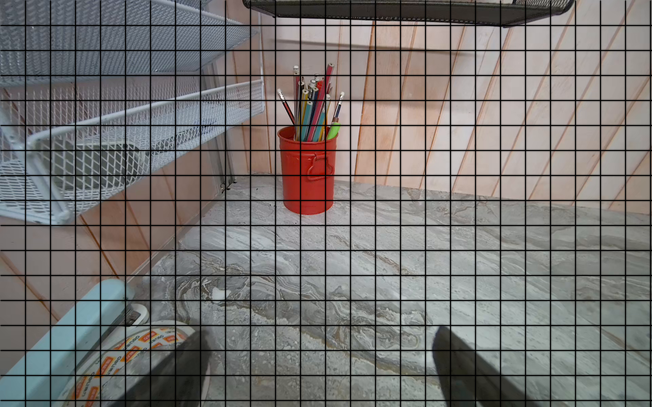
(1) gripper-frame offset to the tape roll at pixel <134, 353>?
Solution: The displacement from the fingertips to the tape roll at pixel <134, 353> in the end-effector frame is 16.1 centimeters to the left, 10.6 centimeters down and 5.8 centimeters forward.
